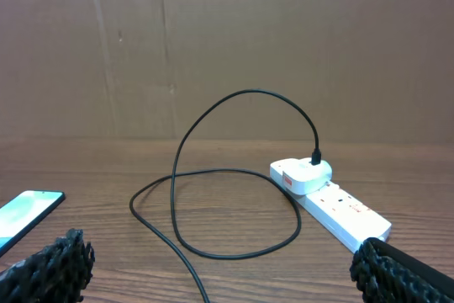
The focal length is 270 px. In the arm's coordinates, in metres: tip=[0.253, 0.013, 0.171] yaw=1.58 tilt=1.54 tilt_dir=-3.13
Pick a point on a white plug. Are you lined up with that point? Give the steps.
White plug: at (347, 218)
Spot straight below the gripper: below the image
Error right in the image ≈ 0.146 m
Error up in the image ≈ 0.203 m
Image right, in the arm's axes = (cos(yaw), sin(yaw)) = (cos(1.58), sin(1.58)) = (-0.009, 1.000)
Image up, in the arm's axes = (-sin(yaw), cos(yaw)) = (-1.000, -0.009)
Move = error right × image right + error up × image up = 0.146 × (-0.009, 1.000) + 0.203 × (-1.000, -0.009) = (-0.204, 0.144) m
Goal = tip + move = (0.253, 0.013) + (-0.204, 0.144) = (0.049, 0.157) m
Distance to move = √((-0.204)² + 0.144²) = 0.250 m
Lined up (within 0.02 m)? 0.250 ≥ 0.02, so no
